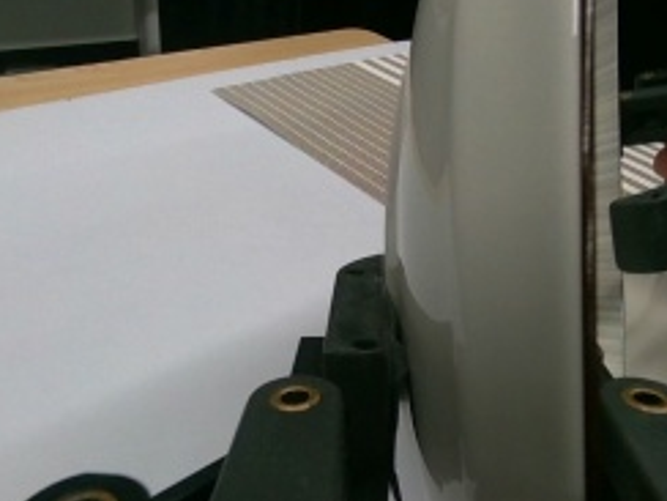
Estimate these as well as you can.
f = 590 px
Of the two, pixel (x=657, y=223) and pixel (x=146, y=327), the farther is pixel (x=146, y=327).
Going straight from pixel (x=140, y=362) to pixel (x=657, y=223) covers 195 mm.
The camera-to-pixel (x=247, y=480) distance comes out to 60 mm.
